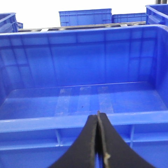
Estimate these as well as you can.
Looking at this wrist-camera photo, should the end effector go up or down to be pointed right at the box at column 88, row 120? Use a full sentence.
Pointing the TCP at the box at column 88, row 120 means moving it in the image up.

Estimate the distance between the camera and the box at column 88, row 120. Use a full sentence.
The box at column 88, row 120 sits 10.1 centimetres from the camera.

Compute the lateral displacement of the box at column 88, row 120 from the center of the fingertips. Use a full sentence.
Centering the tool tip on the box at column 88, row 120 calls for a sideways translation of 0.6 centimetres left.

